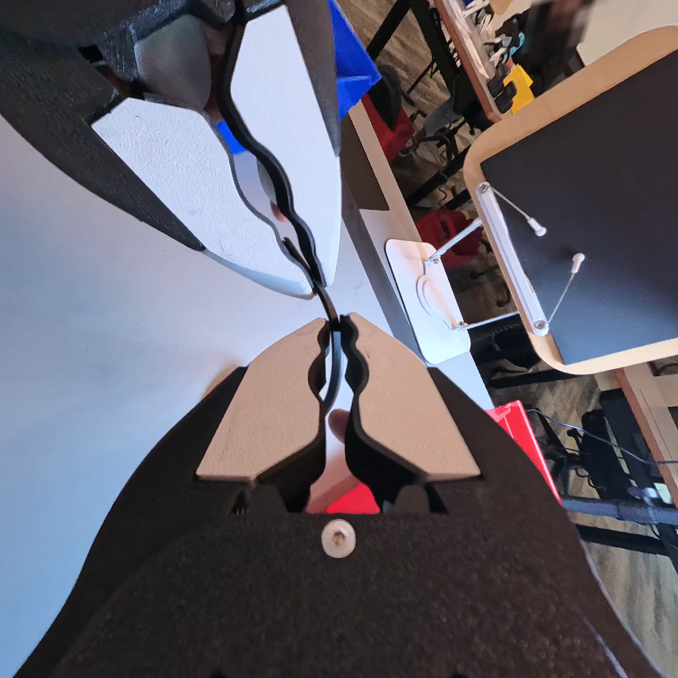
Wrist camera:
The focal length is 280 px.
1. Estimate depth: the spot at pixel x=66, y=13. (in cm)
6.3 cm
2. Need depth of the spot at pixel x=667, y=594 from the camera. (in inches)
115.7 in
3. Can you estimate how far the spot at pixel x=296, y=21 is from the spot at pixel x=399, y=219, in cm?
48.9 cm
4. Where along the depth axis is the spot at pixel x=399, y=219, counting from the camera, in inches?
21.2 in
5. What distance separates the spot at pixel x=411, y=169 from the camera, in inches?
89.8 in
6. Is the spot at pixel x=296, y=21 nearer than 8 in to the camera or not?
Yes
